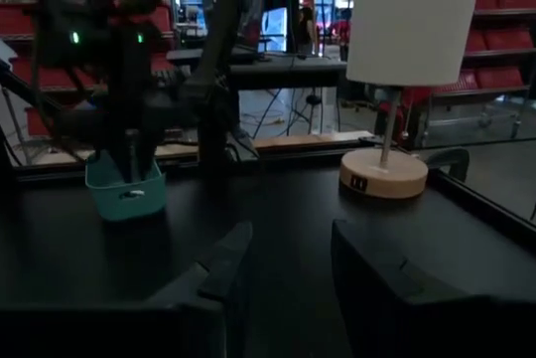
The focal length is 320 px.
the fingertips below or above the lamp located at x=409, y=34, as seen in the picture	below
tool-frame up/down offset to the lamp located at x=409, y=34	3.5 inches up
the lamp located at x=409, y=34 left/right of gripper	right
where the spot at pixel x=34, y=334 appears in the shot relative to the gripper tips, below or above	below
